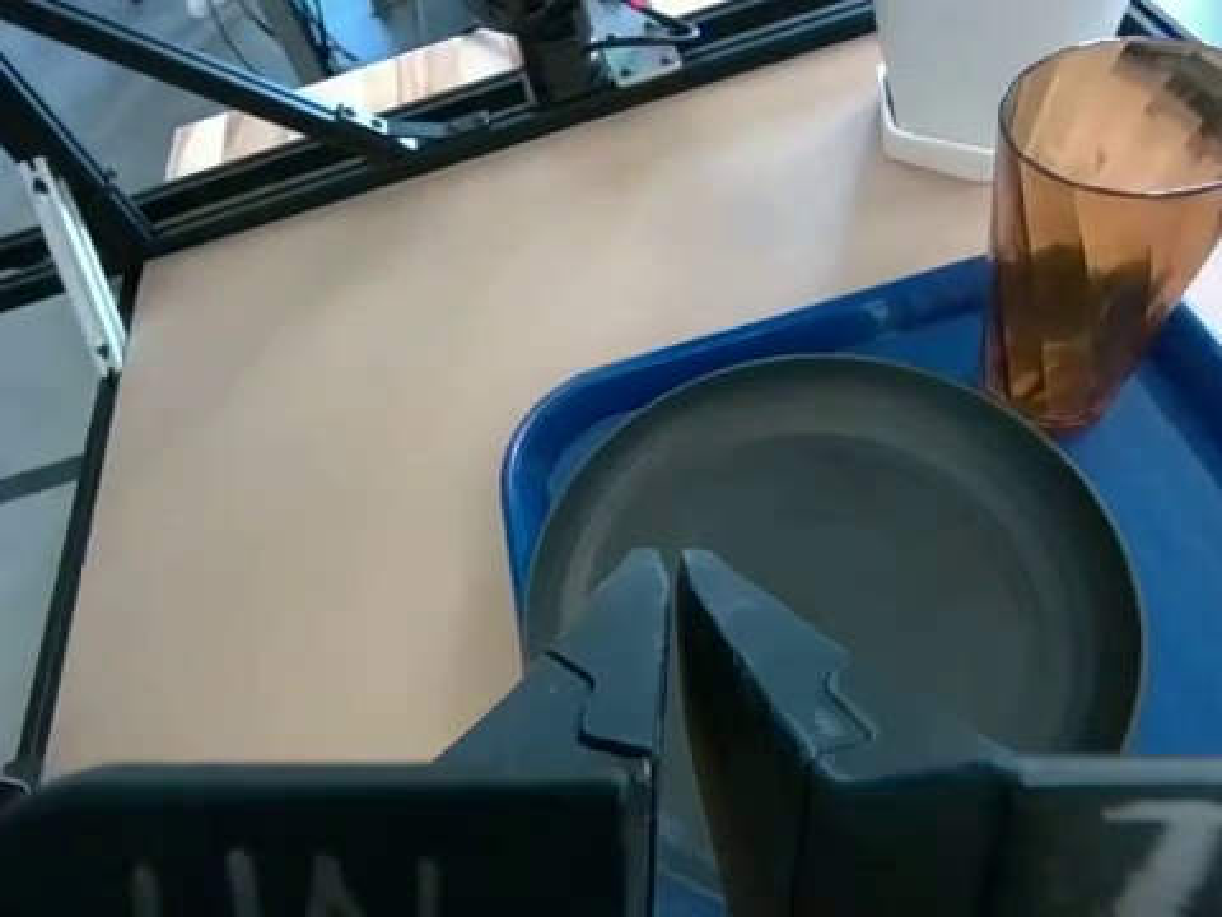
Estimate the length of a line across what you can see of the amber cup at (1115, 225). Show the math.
Real size ~ 8.6 cm
Edge pixels: (999, 148), (1192, 276)
Size in pixels = sqrt((1192 - 999)**2 + (276 - 148)**2) = 232 px
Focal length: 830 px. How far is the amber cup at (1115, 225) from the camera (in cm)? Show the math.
Depth = focal length * real size / size in pixels = 830 * 8.6 / 232 = 30.8 cm
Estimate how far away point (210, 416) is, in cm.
55.7
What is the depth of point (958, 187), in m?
0.524
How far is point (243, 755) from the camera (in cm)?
41.1
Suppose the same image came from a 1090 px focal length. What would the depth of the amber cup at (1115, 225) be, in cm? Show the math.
Depth = focal length * real size / size in pixels = 1090 * 8.6 / 232 = 40.4 cm
